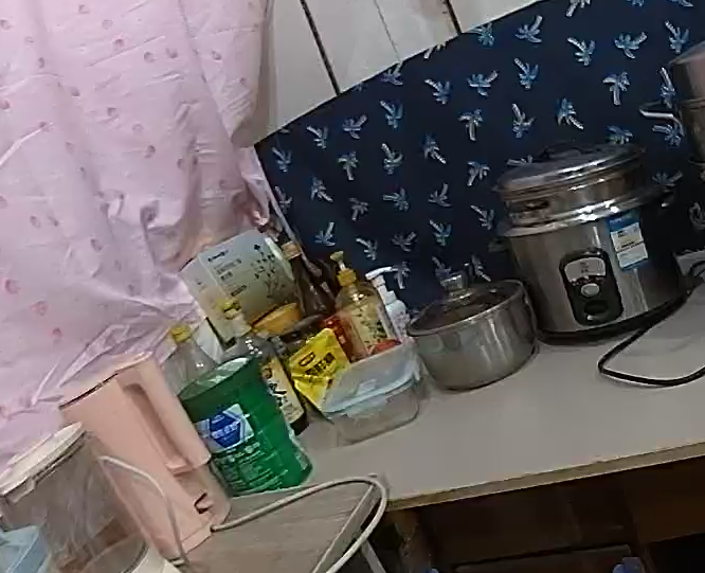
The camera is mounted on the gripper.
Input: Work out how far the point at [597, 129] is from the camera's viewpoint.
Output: The point at [597, 129] sits about 105.6 cm away.
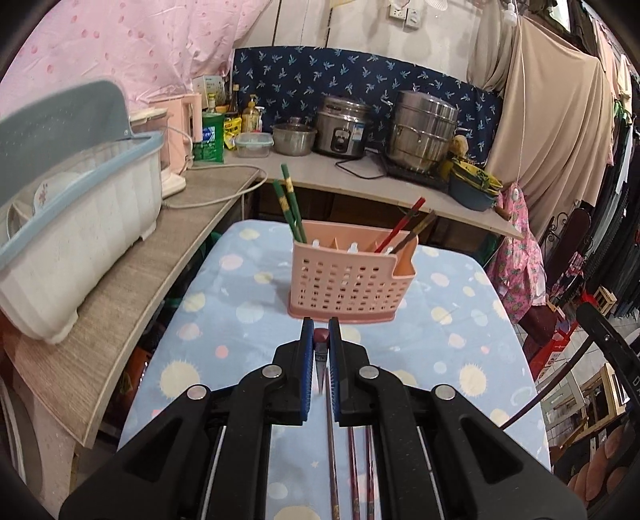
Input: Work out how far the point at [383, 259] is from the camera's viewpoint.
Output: The point at [383, 259] sits about 31.5 cm away.
